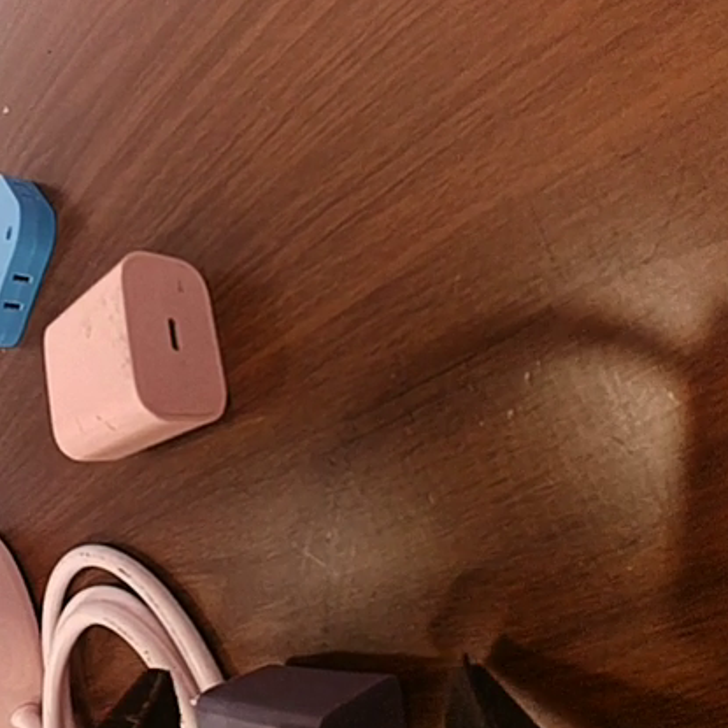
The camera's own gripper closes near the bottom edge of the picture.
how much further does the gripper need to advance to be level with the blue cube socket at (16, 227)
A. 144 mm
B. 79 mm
A
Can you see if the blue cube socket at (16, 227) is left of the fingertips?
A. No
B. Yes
B
